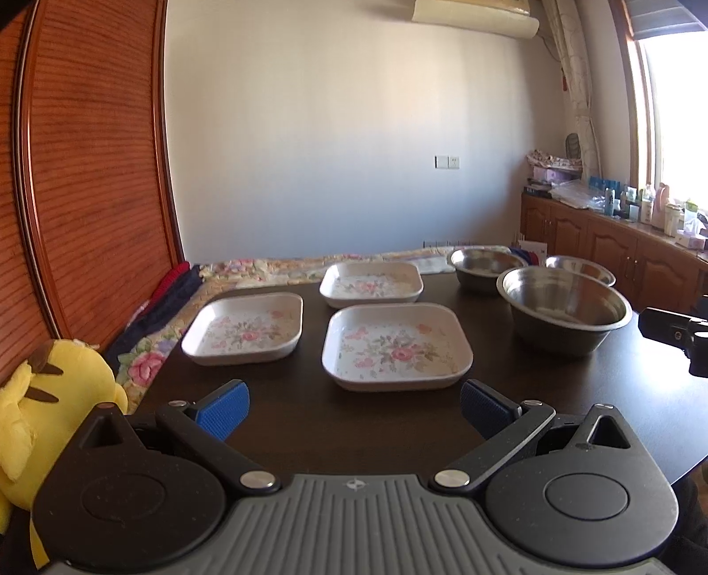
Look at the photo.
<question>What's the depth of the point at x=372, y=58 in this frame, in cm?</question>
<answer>approximately 168.0 centimetres</answer>
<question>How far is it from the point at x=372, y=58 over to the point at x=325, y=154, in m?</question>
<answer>approximately 0.750 metres</answer>
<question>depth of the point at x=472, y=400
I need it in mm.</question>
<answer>approximately 119 millimetres</answer>
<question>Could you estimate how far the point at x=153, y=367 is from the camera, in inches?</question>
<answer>approximately 27.2 inches</answer>
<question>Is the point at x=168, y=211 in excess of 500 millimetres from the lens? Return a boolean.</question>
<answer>true</answer>
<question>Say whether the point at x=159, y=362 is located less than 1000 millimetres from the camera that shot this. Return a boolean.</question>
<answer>true</answer>
